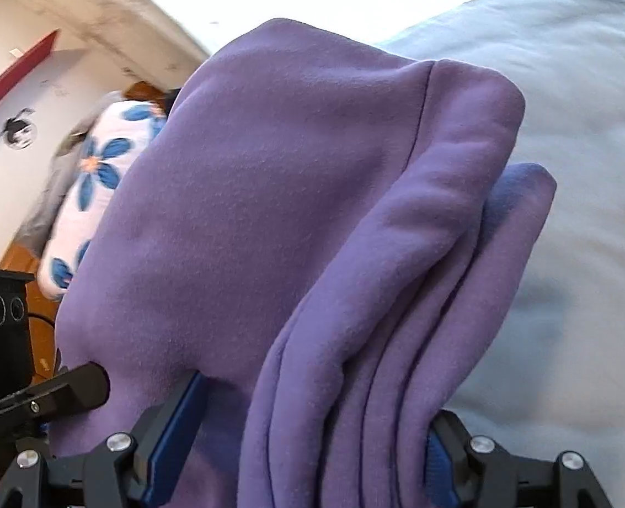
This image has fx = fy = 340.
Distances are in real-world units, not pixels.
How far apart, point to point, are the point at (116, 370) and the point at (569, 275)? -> 34.6cm
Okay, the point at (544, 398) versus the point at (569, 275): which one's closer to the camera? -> the point at (544, 398)
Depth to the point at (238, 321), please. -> 11.6cm
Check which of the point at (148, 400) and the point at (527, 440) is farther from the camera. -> the point at (527, 440)
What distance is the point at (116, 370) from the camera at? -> 11.6cm
